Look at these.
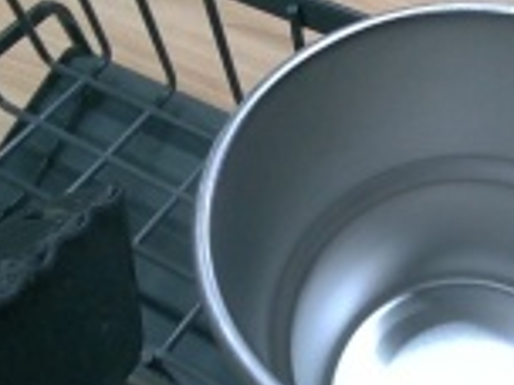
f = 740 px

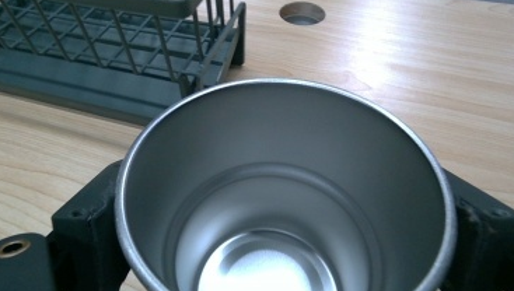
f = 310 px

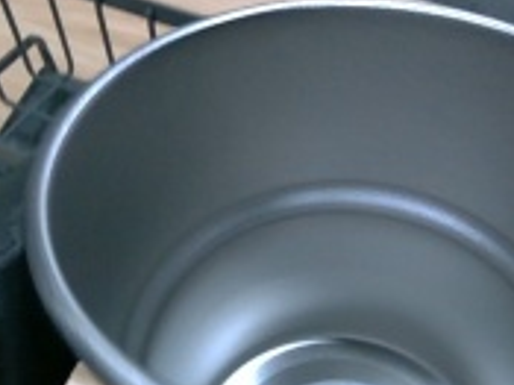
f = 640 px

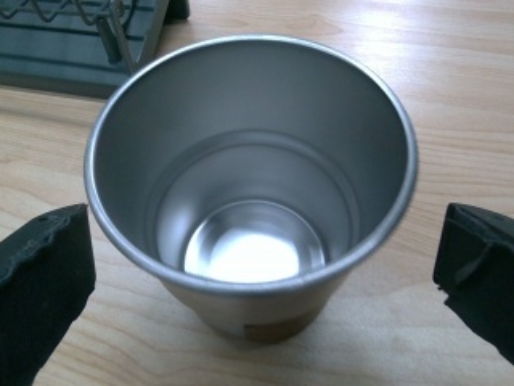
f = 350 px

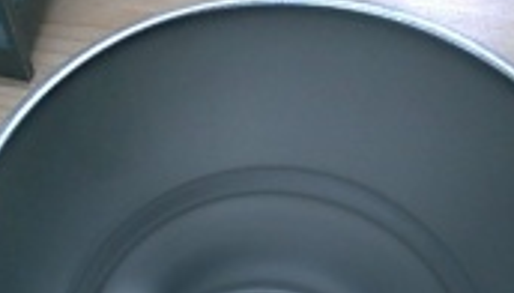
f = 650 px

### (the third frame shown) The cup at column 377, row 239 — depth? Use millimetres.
120

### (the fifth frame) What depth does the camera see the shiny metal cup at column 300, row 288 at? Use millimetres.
118

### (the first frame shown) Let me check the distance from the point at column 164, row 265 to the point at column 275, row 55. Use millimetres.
124

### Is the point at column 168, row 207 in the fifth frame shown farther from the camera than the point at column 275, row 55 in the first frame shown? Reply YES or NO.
NO.

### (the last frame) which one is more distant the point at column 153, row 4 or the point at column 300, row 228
point at column 153, row 4

